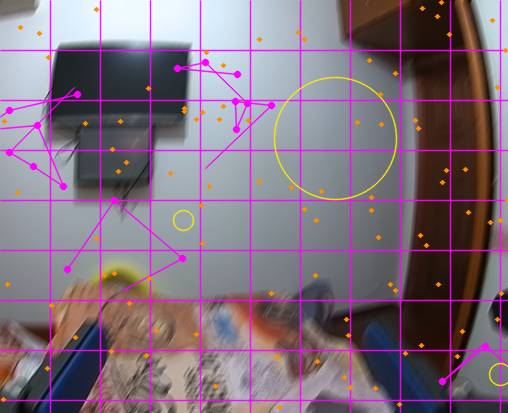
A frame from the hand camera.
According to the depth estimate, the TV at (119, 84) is 1.36 m from the camera.
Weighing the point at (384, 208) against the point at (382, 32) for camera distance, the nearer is the point at (382, 32).
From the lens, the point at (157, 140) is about 1.52 m away.
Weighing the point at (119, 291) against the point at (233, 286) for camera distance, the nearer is the point at (119, 291).
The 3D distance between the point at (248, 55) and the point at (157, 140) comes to 0.74 m.
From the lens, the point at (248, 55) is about 1.67 m away.
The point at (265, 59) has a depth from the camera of 1.71 m.
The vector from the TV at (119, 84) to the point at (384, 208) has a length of 1.92 m.
